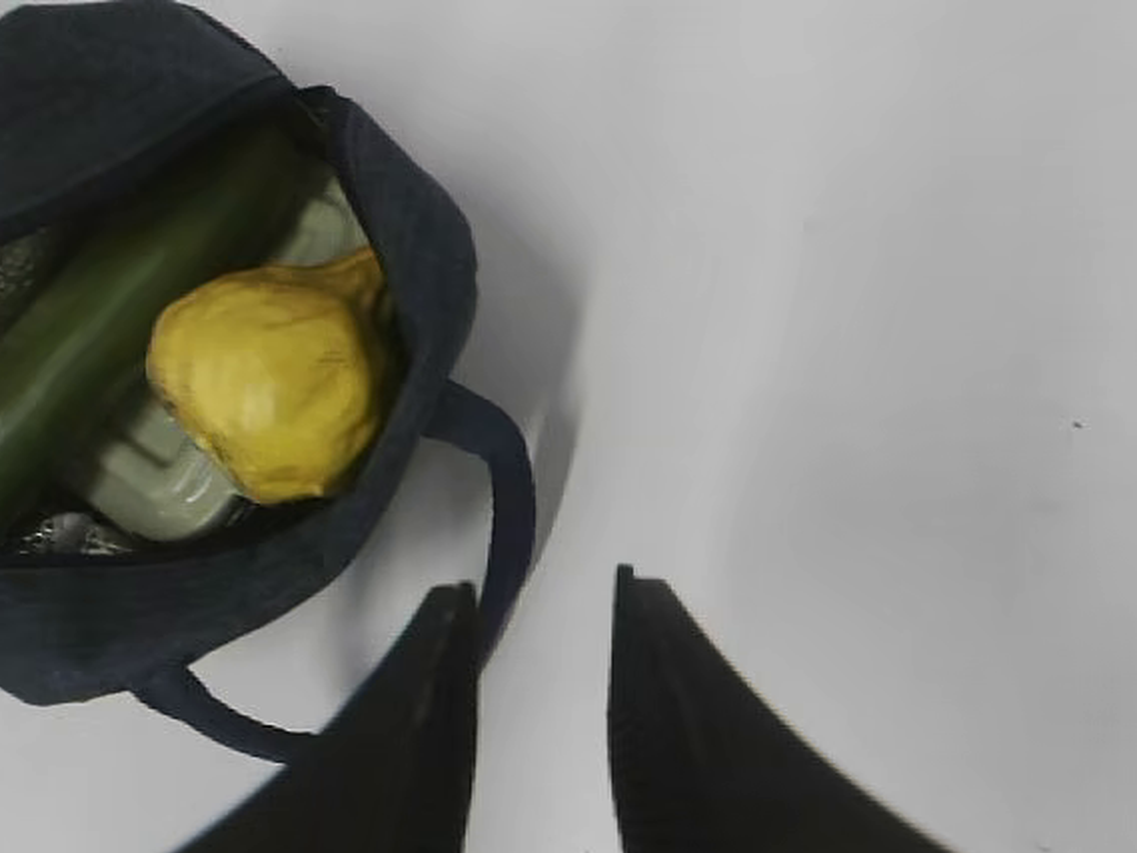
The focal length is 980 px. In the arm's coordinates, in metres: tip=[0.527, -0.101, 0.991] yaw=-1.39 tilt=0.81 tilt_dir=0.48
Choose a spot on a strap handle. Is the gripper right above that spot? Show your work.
Strap handle: at (506, 502)
Where the gripper would land: (732, 732)
Gap right in the image: about -0.069 m
Gap up in the image: about 0.076 m
Image right, in the arm's axes = (cos(yaw), sin(yaw)) = (cos(-1.39), sin(-1.39)) = (0.180, -0.984)
Image up, in the arm's axes = (-sin(yaw), cos(yaw)) = (0.984, 0.180)
Move = gap right * image right + gap up * image up = -0.069 * (0.180, -0.984) + 0.076 * (0.984, 0.180) = (0.062, 0.082) m
Goal = tip + move = (0.527, -0.101) + (0.062, 0.082) = (0.589, -0.019) m
Distance to move = sqrt(0.062^2 + 0.082^2) = 0.103 m
Lined up (within 0.02 m)? 0.103 >= 0.02, so no
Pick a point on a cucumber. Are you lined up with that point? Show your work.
Cucumber: at (88, 338)
Where the gripper would land: (732, 732)
Gap right in the image: about -0.173 m
Gap up in the image: about 0.114 m
Image right, in the arm's axes = (cos(yaw), sin(yaw)) = (cos(-1.39), sin(-1.39)) = (0.180, -0.984)
Image up, in the arm's axes = (-sin(yaw), cos(yaw)) = (0.984, 0.180)
Move = gap right * image right + gap up * image up = -0.173 * (0.180, -0.984) + 0.114 * (0.984, 0.180) = (0.081, 0.191) m
Goal = tip + move = (0.527, -0.101) + (0.081, 0.191) = (0.608, 0.090) m
Distance to move = sqrt(0.081^2 + 0.191^2) = 0.207 m
Lined up (within 0.02 m)? 0.207 >= 0.02, so no
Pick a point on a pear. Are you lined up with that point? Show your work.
Pear: at (278, 380)
Where the gripper would land: (732, 732)
Gap right in the image: about -0.097 m
Gap up in the image: about 0.085 m
Image right, in the arm's axes = (cos(yaw), sin(yaw)) = (cos(-1.39), sin(-1.39)) = (0.180, -0.984)
Image up, in the arm's axes = (-sin(yaw), cos(yaw)) = (0.984, 0.180)
Move = gap right * image right + gap up * image up = -0.097 * (0.180, -0.984) + 0.085 * (0.984, 0.180) = (0.066, 0.111) m
Goal = tip + move = (0.527, -0.101) + (0.066, 0.111) = (0.593, 0.010) m
Distance to move = sqrt(0.066^2 + 0.111^2) = 0.129 m
Lined up (within 0.02 m)? 0.129 >= 0.02, so no
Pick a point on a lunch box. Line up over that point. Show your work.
Lunch box: at (156, 482)
Where the gripper would land: (732, 732)
Gap right in the image: about -0.171 m
Gap up in the image: about 0.079 m
Image right, in the arm's axes = (cos(yaw), sin(yaw)) = (cos(-1.39), sin(-1.39)) = (0.180, -0.984)
Image up, in the arm's axes = (-sin(yaw), cos(yaw)) = (0.984, 0.180)
Move = gap right * image right + gap up * image up = -0.171 * (0.180, -0.984) + 0.079 * (0.984, 0.180) = (0.047, 0.182) m
Goal = tip + move = (0.527, -0.101) + (0.047, 0.182) = (0.574, 0.081) m
Distance to move = sqrt(0.047^2 + 0.182^2) = 0.188 m
Lined up before the move (within 0.02 m)? 0.188 >= 0.02, so no
